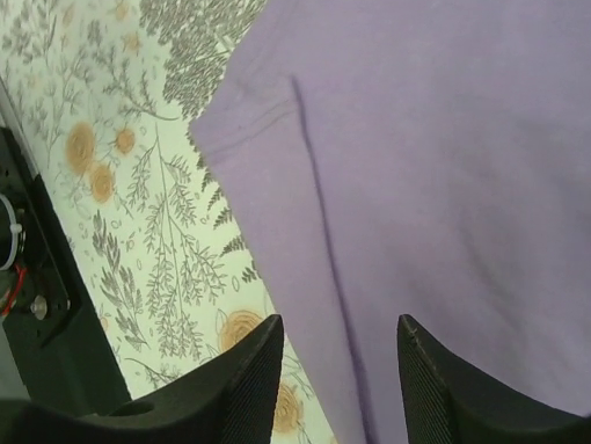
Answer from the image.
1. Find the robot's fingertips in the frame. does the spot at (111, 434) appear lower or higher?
Lower.
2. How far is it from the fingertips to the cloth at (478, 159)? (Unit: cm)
About 10.0cm.
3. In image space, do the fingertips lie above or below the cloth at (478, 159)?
Below.
